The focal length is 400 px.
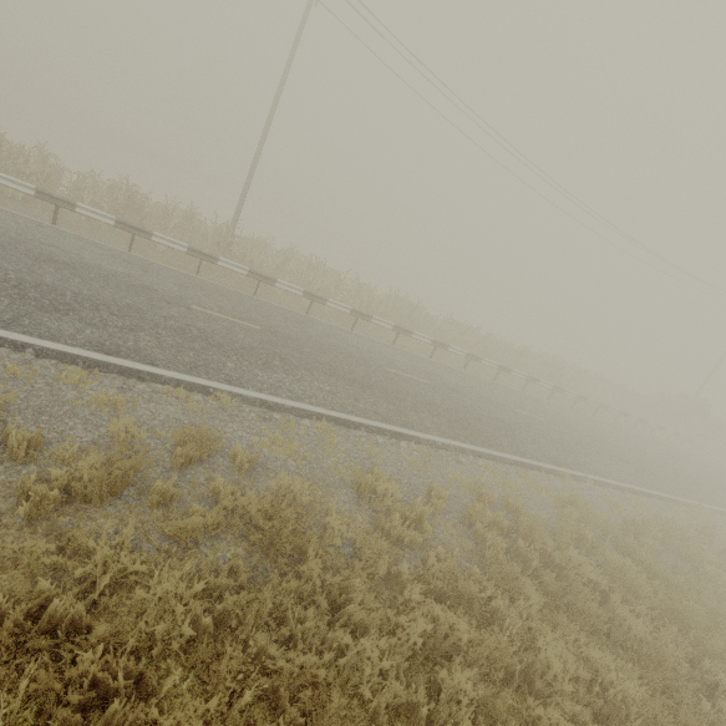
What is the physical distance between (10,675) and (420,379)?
1140cm

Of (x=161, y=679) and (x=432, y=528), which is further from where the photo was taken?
(x=432, y=528)

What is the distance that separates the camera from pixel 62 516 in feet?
13.6

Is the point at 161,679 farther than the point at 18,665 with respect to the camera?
Yes

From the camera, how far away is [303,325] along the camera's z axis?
1318 centimetres

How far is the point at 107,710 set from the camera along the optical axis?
9.24ft

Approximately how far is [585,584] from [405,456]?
12.9 ft

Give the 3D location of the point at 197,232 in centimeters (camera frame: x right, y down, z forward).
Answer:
(-675, -534, 1656)

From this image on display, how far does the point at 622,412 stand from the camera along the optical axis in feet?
76.5

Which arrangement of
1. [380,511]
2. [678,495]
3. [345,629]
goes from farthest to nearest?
[678,495], [380,511], [345,629]

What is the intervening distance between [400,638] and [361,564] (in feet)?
2.99

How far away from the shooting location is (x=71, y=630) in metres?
3.44

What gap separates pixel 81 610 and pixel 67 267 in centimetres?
838

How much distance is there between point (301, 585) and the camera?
14.2ft

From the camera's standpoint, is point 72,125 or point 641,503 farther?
point 72,125

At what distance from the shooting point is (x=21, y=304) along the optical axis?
277 inches

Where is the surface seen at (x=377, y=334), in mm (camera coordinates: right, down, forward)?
(712, -1293, 18134)

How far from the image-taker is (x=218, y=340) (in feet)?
29.9

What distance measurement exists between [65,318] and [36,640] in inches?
229

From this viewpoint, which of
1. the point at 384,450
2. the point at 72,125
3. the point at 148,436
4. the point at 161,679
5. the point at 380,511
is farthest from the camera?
the point at 72,125

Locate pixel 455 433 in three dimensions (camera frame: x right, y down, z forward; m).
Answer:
(2.44, 1.87, 10.40)

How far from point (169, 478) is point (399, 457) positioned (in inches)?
178
